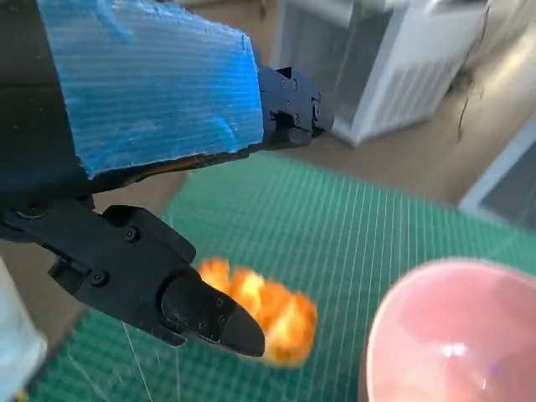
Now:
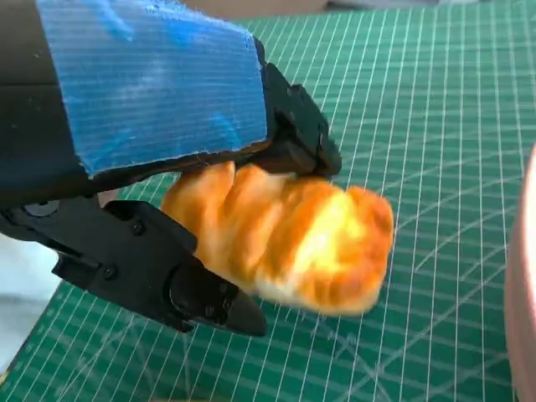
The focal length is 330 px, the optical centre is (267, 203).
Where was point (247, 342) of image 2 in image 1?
[220, 382]
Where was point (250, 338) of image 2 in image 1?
[223, 380]
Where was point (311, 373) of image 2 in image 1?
out of view
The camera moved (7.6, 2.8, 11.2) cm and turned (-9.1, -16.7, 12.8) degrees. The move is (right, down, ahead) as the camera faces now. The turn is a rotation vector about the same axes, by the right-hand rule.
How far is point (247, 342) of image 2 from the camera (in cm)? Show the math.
Same point in image 1: (220, 382)
Lens distortion: small
Corrected for the turn = (220, 382) rotated by (9.1, 16.7, -12.8) degrees = (349, 317)
Parallax in x = 349 - 247 = 102 px
Pixels from centre = 349 - 267 = 82 px
Depth = (focal length * move right - pixels from centre * move ahead) / parallax = (330 * 7.6 - 82 * 11.2) / 102 = (2508 - 918.4) / 102 = 1589.6 / 102 = 15.6 cm
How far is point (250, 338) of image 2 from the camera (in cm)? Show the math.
Same point in image 1: (223, 380)
Lens distortion: small
Corrected for the turn = (223, 380) rotated by (9.1, 16.7, -12.8) degrees = (352, 315)
Parallax in x = 352 - 250 = 102 px
Pixels from centre = 352 - 267 = 85 px
Depth = (focal length * move right - pixels from centre * move ahead) / parallax = (330 * 7.6 - 85 * 11.2) / 102 = (2508 - 952) / 102 = 1556 / 102 = 15.3 cm
